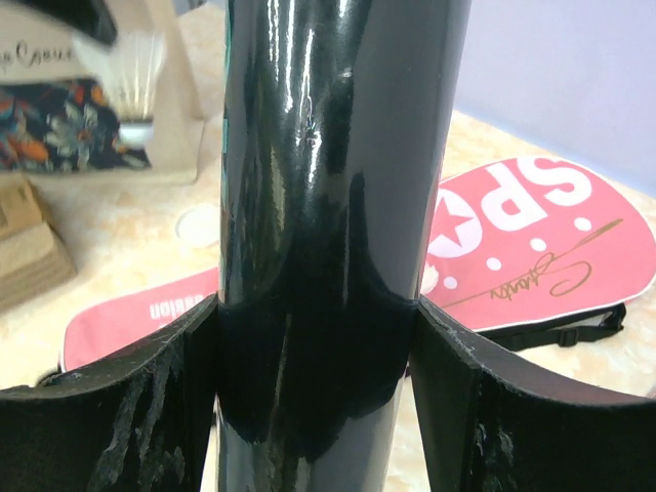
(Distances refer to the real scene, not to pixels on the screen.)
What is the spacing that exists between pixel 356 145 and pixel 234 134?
0.100 ft

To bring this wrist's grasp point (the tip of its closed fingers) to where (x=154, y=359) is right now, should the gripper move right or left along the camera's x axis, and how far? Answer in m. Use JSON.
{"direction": "left", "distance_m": 0.033}

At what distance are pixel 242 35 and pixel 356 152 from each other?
37mm

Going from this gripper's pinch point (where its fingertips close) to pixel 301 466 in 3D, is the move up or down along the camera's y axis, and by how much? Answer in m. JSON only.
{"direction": "down", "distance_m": 0.043}

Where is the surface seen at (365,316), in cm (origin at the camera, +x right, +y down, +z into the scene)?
(1.0, 1.7, 10.5)

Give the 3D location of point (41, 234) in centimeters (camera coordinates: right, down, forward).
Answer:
(-31.3, -1.7, 43.5)

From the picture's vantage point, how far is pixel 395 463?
0.366 meters

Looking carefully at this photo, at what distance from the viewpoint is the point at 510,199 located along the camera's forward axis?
1.729ft

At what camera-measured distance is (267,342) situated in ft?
0.347

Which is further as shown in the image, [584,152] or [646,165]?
[584,152]

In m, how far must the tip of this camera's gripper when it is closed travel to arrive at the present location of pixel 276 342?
0.046

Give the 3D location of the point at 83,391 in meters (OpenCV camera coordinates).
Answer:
(-0.039, 0.023, 0.063)

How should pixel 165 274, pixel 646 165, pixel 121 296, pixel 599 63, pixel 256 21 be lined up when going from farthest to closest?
pixel 646 165, pixel 599 63, pixel 165 274, pixel 121 296, pixel 256 21

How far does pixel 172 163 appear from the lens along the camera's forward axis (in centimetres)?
53.9

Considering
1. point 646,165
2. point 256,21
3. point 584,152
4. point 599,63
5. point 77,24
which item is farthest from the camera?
point 584,152

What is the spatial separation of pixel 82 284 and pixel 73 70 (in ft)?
0.766

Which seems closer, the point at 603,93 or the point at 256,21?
the point at 256,21

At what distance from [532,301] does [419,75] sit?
42.0cm

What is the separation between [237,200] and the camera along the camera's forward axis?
0.330ft

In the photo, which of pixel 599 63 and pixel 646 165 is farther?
pixel 646 165

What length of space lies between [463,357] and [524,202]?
498 millimetres

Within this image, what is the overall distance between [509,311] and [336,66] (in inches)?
16.43

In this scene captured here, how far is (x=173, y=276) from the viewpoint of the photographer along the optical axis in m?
0.469

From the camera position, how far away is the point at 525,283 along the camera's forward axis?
18.11 inches

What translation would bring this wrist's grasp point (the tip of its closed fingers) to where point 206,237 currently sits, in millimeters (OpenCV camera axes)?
(-148, -35, 352)

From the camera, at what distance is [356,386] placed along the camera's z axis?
0.111 metres

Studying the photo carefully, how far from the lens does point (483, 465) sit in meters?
0.077
